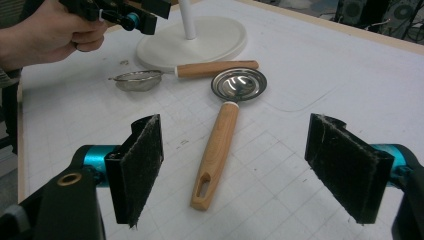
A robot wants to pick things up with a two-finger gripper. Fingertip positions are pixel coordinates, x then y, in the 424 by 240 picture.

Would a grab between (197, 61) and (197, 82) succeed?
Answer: Yes

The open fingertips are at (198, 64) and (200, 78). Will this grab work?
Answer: Yes

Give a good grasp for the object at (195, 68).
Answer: [[209, 60], [212, 79]]

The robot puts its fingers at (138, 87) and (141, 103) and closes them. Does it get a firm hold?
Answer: Yes

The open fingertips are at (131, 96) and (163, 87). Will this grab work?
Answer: No

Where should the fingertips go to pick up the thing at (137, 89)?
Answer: [[109, 92], [158, 97]]

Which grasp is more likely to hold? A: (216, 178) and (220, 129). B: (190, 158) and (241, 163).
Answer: B

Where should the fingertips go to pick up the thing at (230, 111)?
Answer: [[198, 148], [240, 155]]

